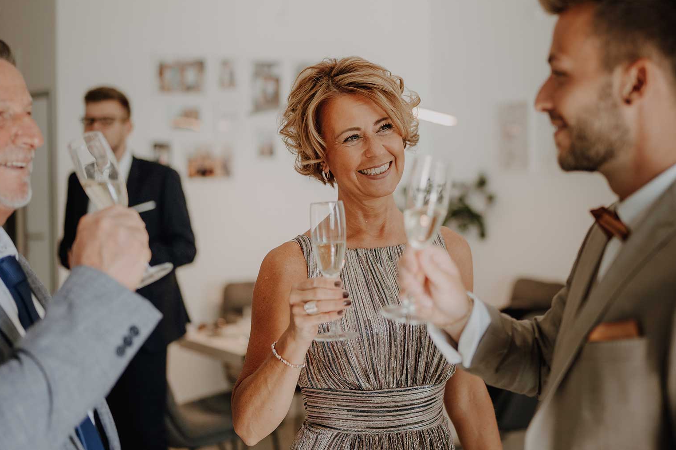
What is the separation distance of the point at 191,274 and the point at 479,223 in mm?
2813

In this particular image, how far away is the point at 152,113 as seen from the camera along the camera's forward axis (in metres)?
5.73

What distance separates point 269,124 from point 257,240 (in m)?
1.05

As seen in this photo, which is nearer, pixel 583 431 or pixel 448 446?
pixel 583 431

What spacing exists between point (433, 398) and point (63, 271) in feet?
15.4

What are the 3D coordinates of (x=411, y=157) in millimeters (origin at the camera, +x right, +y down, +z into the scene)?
(668, -618, 6195)

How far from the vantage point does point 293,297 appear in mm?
1430

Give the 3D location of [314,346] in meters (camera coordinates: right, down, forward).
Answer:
(-0.07, 0.33, 1.86)

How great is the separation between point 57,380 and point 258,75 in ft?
17.2

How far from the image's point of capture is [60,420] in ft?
3.42

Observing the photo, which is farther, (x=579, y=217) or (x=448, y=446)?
(x=579, y=217)

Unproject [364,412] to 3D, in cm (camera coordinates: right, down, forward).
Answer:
(7, 50, 183)

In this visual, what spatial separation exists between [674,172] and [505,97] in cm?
579

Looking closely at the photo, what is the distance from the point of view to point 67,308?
3.60ft

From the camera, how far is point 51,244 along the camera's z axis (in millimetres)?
6008

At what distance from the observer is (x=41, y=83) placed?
5.69 metres

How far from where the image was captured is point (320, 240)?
58.1 inches

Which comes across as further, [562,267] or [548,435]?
[562,267]

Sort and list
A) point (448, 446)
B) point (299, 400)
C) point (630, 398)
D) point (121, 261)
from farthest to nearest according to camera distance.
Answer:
point (299, 400) > point (448, 446) > point (121, 261) > point (630, 398)

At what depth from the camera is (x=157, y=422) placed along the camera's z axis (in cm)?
351

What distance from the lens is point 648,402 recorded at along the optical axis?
0.98 metres

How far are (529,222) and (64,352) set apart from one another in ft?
19.4

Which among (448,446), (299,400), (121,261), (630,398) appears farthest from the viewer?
(299,400)
